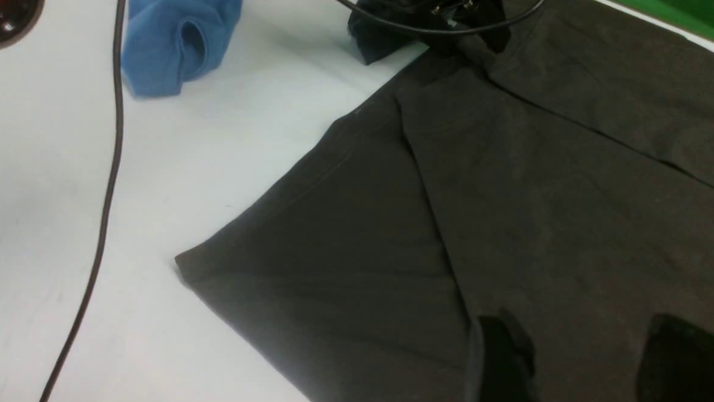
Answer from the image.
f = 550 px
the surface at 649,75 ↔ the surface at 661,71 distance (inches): 0.5
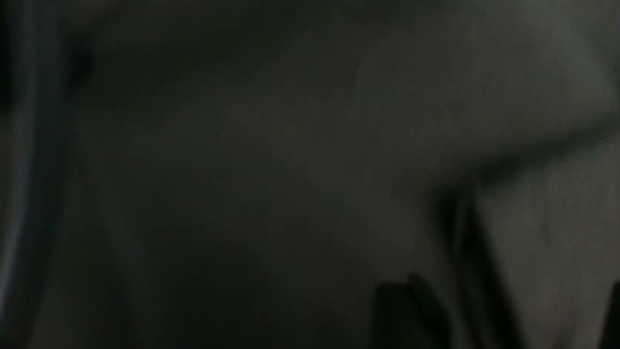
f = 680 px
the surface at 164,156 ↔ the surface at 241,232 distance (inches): 1.3
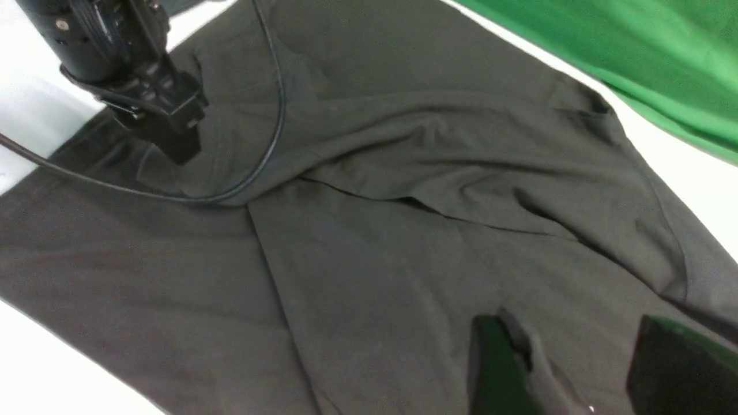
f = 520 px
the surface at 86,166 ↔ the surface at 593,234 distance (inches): 17.8
